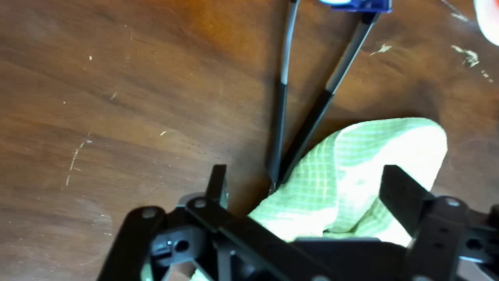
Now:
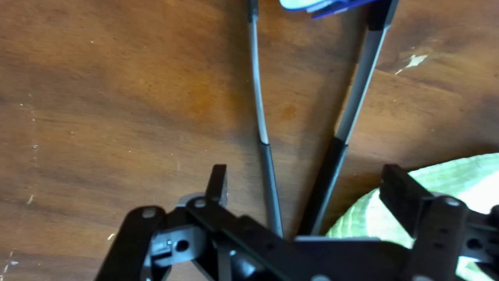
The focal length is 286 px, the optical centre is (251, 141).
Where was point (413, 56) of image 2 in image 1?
[383, 45]
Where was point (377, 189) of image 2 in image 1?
[343, 129]
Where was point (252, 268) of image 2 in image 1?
on the gripper
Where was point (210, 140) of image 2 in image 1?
[246, 76]
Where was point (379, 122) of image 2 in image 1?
[353, 84]
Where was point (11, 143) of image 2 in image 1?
[111, 52]
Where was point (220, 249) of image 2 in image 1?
on the gripper
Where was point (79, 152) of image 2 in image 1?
[156, 68]
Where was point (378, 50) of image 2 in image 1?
[364, 37]
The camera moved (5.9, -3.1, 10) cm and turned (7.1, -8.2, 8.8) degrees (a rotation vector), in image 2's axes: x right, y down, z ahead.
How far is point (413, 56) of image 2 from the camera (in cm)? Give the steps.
Same point in image 1: (383, 45)
Lens distortion: small
Corrected for the turn = (383, 45) rotated by (-7.1, 8.2, -8.8) degrees = (415, 55)
Disparity in x = 415 - 413 = 2 px, too small to triangulate
Estimated depth ≈ 20.0 cm
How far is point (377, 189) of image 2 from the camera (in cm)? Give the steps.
Same point in image 1: (343, 129)
Lens distortion: small
Corrected for the turn = (343, 129) rotated by (-7.1, 8.2, -8.8) degrees = (390, 147)
Disparity in y = 147 - 189 = -42 px
Pixels from centre = 147 - 141 = 6 px
Depth = (focal length * move down - pixels from centre * move ahead) / disparity = (286 * (-3.1) - 6 * 10) / (-42) = (-886.6 - 60) / (-42) = -946.6 / (-42) = 22.5 cm
